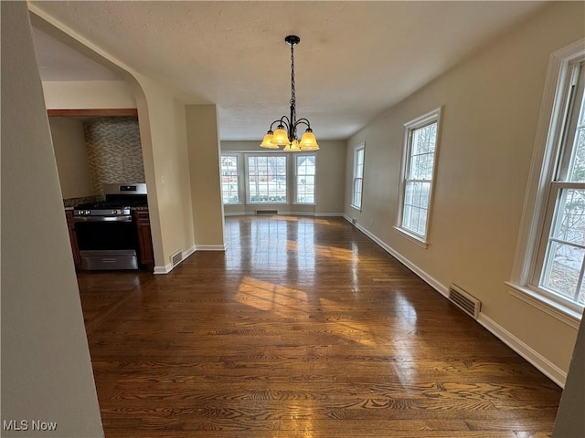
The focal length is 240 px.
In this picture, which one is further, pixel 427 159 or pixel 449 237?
pixel 427 159

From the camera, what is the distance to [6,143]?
52 cm

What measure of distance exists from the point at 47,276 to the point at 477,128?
2995mm

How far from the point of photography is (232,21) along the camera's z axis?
175cm

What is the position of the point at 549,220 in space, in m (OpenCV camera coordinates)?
(1.80, 0.01, 1.67)

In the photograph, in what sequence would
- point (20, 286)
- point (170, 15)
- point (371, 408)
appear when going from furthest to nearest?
point (170, 15) > point (371, 408) > point (20, 286)

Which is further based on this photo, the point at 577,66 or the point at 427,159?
the point at 427,159

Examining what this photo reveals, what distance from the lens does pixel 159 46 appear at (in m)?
2.10

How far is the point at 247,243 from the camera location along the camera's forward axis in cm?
486

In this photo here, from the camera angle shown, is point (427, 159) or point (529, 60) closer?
point (529, 60)

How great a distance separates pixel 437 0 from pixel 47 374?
2.57 metres

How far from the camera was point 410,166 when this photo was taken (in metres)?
3.58

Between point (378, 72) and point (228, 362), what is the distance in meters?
3.14

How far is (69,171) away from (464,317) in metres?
5.39

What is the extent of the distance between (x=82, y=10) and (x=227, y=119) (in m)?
3.18

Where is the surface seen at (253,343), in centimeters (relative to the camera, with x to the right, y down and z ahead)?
(-32, 102, 194)

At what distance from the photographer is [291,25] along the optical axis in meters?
1.79

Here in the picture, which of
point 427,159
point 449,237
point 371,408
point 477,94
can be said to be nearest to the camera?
point 371,408

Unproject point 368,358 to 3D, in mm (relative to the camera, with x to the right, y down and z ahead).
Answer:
(572, 1045, 1785)

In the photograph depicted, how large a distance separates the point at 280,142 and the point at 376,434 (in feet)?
7.37

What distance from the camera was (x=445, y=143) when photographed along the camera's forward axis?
2674 millimetres

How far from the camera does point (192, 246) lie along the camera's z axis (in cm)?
420

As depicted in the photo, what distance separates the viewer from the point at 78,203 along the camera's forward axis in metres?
3.61
